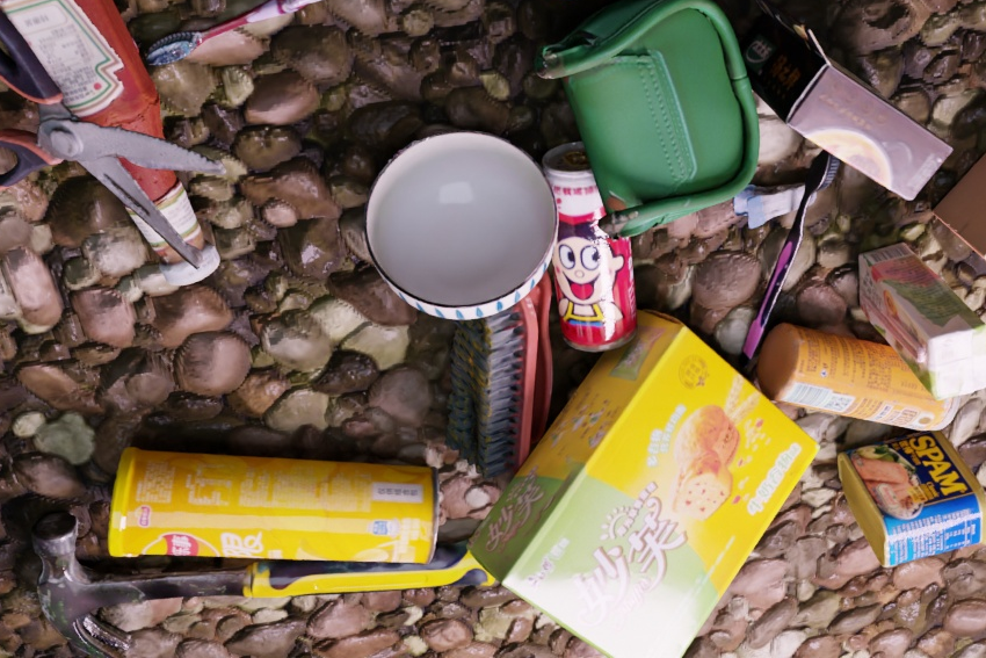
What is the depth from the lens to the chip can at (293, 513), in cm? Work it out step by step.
Edge pixels: (110, 501), (438, 507)
Actual size across the view ≈ 22.7 cm
Size in pixels = √((438 − 110)² + (507 − 501)²) = 328 px
Focal length ≈ 1060 px
Distance from the camera = focal length × actual size / size in pixels = 1060 × 22.7 / 328 = 73.4 cm
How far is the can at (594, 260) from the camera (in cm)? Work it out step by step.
Edge pixels: (581, 142), (601, 352)
Actual size across the view ≈ 13.9 cm
Size in pixels = √((601 − 581)² + (352 − 142)²) = 211 px
Distance from the camera = focal length × actual size / size in pixels = 1060 × 13.9 / 211 = 69.8 cm
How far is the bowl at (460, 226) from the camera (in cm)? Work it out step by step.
Edge pixels: (365, 227), (557, 227)
Actual size across the view ≈ 12.0 cm
Size in pixels = 557 − 365 = 192 px
Distance from the camera = focal length × actual size / size in pixels = 1060 × 12.0 / 192 = 66.2 cm
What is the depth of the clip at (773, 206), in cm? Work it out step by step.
Edge pixels: (733, 201), (801, 200)
Actual size across the view ≈ 4.7 cm
Size in pixels = √((801 − 733)² + (201 − 200)²) = 68 px
Distance from the camera = focal length × actual size / size in pixels = 1060 × 4.7 / 68 = 73.3 cm
